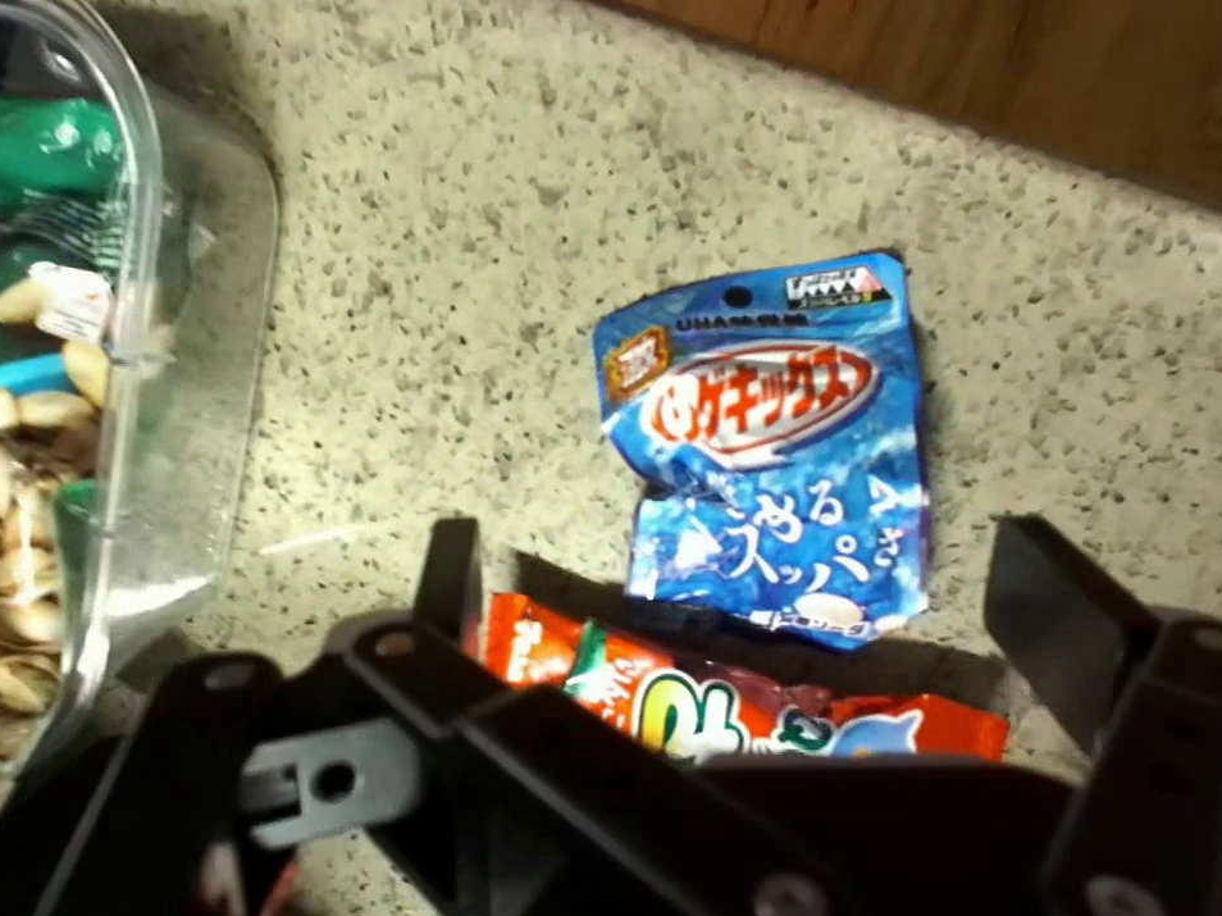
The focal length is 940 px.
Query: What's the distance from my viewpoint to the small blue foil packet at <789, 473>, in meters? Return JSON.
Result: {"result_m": 0.233}
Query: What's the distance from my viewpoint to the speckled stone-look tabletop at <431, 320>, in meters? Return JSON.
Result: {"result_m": 0.276}
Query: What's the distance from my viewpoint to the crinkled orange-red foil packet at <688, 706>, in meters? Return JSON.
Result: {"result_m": 0.252}
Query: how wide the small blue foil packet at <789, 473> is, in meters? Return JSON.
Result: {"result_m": 0.070}
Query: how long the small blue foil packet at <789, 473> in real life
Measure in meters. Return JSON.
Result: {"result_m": 0.100}
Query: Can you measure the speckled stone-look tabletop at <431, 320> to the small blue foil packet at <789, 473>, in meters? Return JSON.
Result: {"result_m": 0.114}
